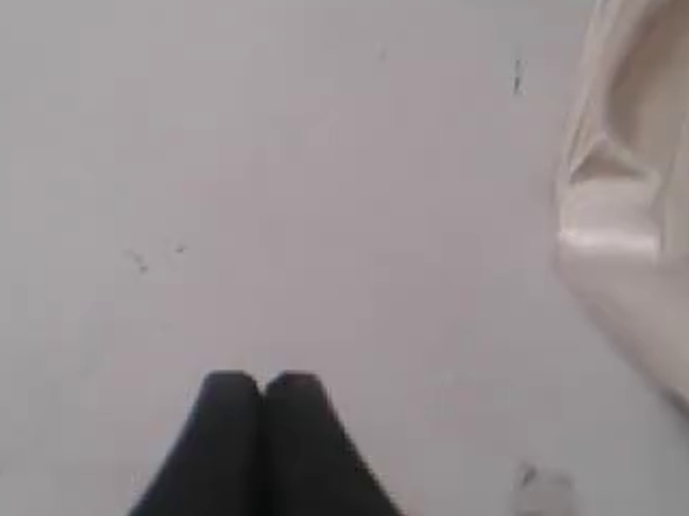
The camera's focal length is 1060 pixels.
Input: how far away is pixel (466,418) from the camera in this shot
I need it in cm.
Output: 31
Input: Next: pixel (257,274) or pixel (395,61), which is closer to the camera?
Output: pixel (257,274)
Input: What's the depth to pixel (171,400), in cm?
Output: 27
Input: What distance separates pixel (522,50) from the camera, in cm?
Output: 48
Input: Find the depth of pixel (69,222). I need it in cm.
Output: 30
Input: Give the 3D distance separating pixel (395,61) and pixel (257,274). I need it in cm.
Output: 15
